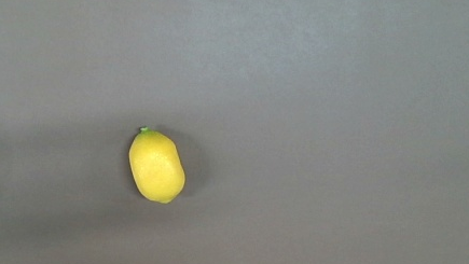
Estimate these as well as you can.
Is less or more of the lemon found on the photo's right half than on its left half?
Answer: less
Does the left side of the frame lie nearer to the lemon than the right side does?
Answer: yes
